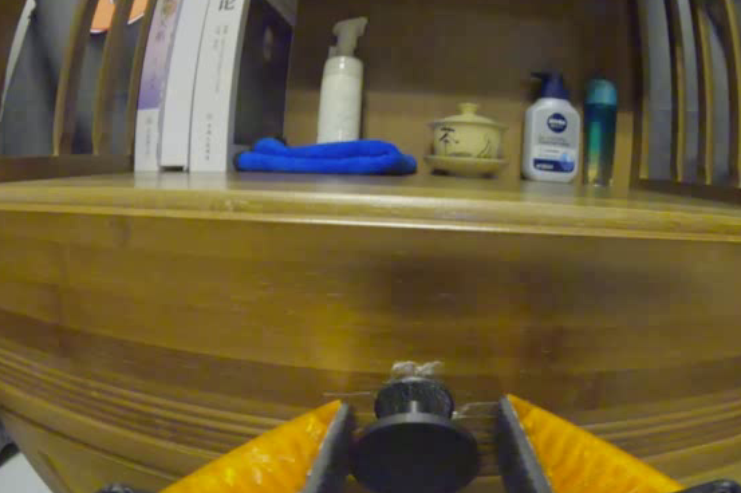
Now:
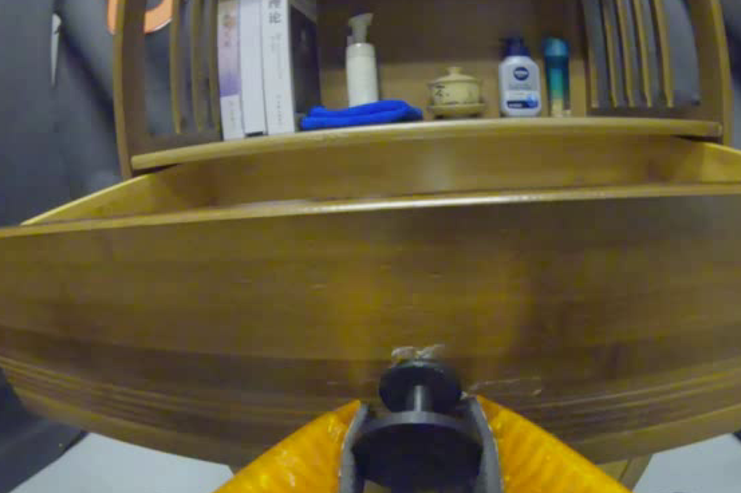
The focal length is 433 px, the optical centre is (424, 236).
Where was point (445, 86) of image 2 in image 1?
[454, 129]
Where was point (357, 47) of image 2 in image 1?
[339, 62]
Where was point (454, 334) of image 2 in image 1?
moved
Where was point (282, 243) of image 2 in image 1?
moved
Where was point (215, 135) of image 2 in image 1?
[121, 164]
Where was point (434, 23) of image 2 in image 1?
[449, 42]
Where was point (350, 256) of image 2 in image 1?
moved
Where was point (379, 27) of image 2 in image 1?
[374, 40]
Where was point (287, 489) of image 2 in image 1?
on the gripper
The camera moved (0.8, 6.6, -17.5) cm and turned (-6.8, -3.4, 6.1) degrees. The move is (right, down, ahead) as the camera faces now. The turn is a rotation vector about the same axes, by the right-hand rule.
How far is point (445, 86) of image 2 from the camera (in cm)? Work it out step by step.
Match in image 1: (454, 129)
Lens distortion: too large to triangulate
Estimated depth ≈ 55.5 cm
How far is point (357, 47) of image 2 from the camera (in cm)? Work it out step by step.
Match in image 1: (339, 62)
Lens distortion: too large to triangulate
Estimated depth ≈ 56.1 cm
